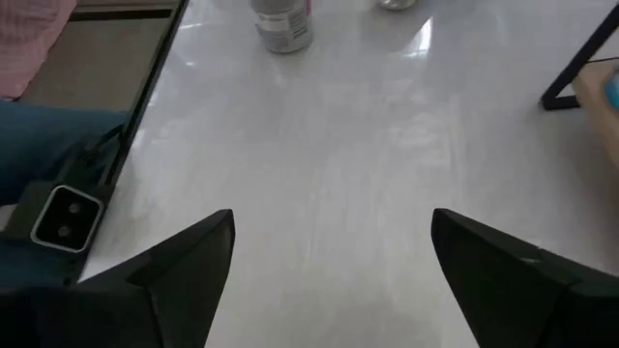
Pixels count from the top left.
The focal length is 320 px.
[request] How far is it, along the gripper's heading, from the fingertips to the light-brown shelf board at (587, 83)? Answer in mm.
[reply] 124
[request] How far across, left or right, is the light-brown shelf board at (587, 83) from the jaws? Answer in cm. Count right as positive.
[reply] +17.9
